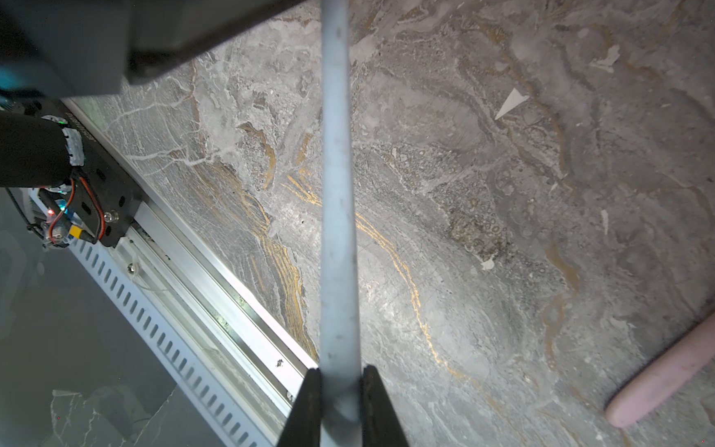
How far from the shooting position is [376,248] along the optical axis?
0.205 metres

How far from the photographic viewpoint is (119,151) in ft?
0.860

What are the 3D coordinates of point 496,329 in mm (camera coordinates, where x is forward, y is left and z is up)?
(189, -93, -67)

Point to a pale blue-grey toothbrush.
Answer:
(337, 198)

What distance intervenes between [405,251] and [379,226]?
2.5 centimetres

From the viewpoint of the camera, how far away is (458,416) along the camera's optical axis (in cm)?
20.1

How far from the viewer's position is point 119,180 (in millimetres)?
252

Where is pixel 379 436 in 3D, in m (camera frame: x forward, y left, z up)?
(0.064, -0.005, -0.046)

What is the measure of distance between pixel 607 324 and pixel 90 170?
17.30 inches

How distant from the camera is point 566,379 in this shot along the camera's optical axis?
0.181 m

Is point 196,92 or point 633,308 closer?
point 633,308

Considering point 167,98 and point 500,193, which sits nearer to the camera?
point 500,193

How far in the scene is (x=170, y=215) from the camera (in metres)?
0.253

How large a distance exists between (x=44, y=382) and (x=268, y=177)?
0.420 m

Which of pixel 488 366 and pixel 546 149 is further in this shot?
pixel 488 366

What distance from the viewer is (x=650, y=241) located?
0.164 meters

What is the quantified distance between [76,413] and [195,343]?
0.231m

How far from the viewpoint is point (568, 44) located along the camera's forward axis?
16.5 centimetres
